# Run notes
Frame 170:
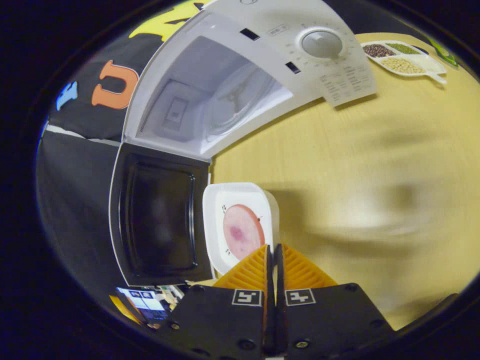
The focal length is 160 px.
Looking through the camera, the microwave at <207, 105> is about 0.41 meters away.
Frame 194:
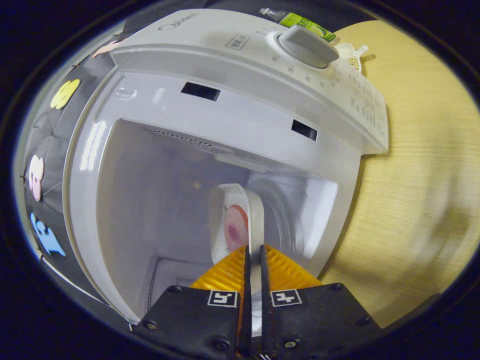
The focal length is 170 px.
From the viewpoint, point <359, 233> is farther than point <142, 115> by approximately 0.04 meters.
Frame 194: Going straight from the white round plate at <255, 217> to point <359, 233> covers 0.11 meters.
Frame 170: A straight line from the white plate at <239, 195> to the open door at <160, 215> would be 0.21 meters long.
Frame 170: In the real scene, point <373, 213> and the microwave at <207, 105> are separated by 0.47 meters, point to point.
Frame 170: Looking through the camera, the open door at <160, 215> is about 0.31 meters away.
